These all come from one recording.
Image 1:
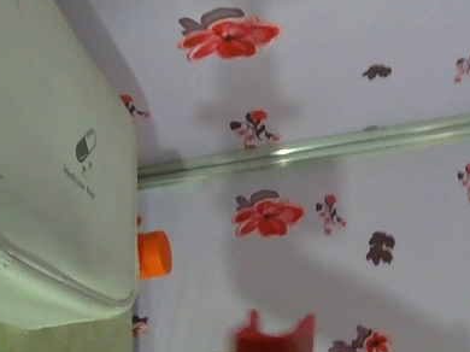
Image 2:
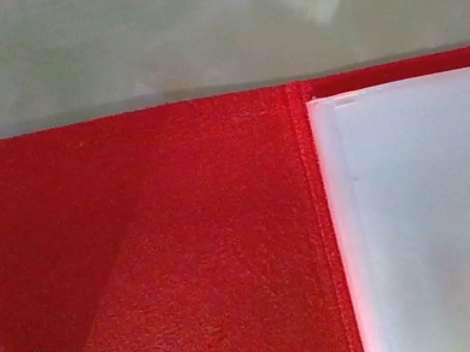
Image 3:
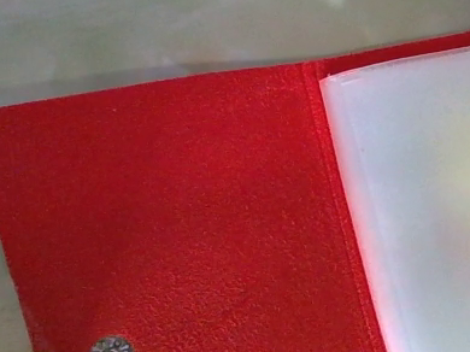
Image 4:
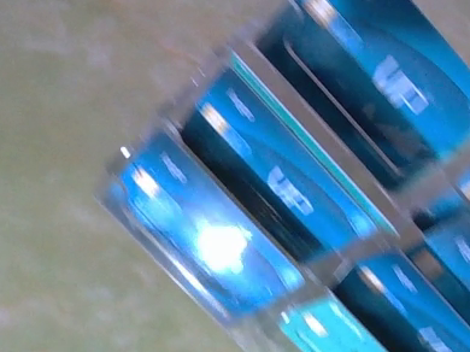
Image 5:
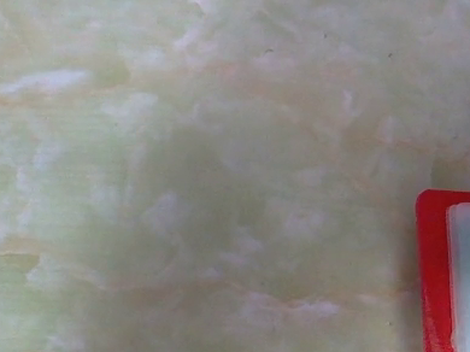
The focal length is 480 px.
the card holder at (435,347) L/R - right
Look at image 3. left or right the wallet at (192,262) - left
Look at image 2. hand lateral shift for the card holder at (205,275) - 20 mm to the left
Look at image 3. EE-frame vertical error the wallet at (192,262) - 7 mm up
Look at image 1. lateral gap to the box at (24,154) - 178 mm to the left
